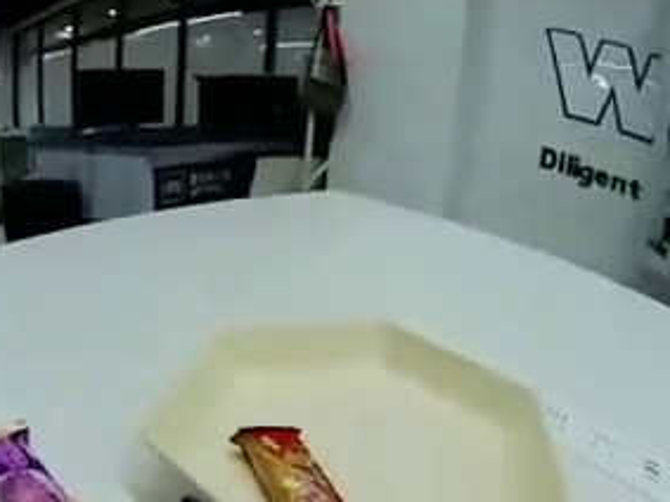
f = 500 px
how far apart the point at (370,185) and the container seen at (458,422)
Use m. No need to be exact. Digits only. 2.4
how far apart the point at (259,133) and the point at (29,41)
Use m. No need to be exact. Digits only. 4.0
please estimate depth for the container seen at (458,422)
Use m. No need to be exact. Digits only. 0.3
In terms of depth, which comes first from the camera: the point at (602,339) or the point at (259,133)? point at (602,339)
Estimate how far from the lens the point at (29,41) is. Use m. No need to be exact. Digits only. 4.7
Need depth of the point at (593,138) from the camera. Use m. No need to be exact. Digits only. 2.2
